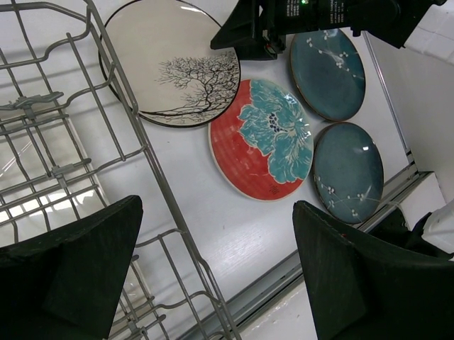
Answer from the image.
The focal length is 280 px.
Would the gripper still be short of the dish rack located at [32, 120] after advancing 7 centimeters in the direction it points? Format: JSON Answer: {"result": true}
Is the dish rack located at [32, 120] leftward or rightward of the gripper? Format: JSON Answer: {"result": "left"}
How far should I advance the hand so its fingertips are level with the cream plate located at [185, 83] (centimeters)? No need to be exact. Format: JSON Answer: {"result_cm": 30}
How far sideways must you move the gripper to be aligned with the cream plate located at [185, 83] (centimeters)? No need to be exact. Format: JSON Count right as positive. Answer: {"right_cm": -6}
